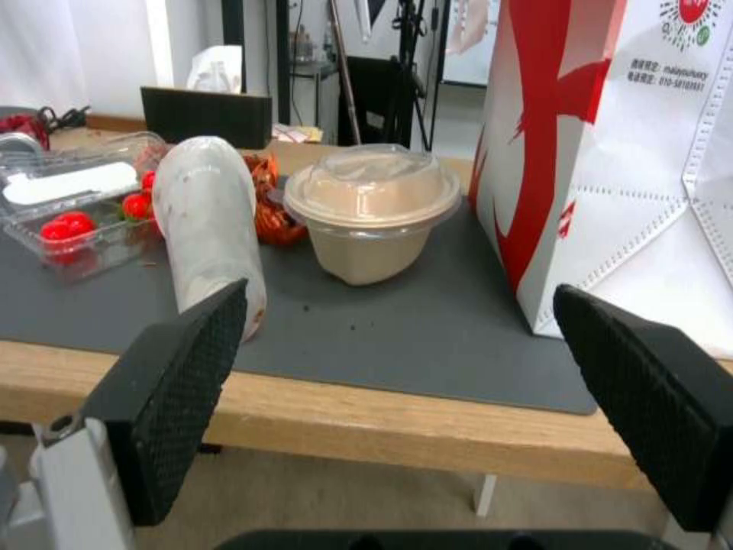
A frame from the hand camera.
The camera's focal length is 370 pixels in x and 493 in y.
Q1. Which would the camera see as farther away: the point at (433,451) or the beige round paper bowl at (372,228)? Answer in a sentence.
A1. Checking the point at (433,451) against the beige round paper bowl at (372,228), the farther from the camera turns out to be the beige round paper bowl at (372,228).

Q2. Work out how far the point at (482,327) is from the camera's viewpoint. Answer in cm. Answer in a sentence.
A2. Along the camera's viewing axis, the point at (482,327) is 31.4 cm out.

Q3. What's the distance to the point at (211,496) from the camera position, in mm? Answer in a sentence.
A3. The point at (211,496) has a depth from the camera of 1088 mm.

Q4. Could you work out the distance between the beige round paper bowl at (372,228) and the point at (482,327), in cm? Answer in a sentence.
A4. The Euclidean distance from the beige round paper bowl at (372,228) to the point at (482,327) measures 11.4 cm.

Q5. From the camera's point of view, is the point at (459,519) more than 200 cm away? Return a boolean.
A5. false

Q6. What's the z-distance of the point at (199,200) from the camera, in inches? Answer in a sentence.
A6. The camera sees the point at (199,200) at a depth of 11.4 in.

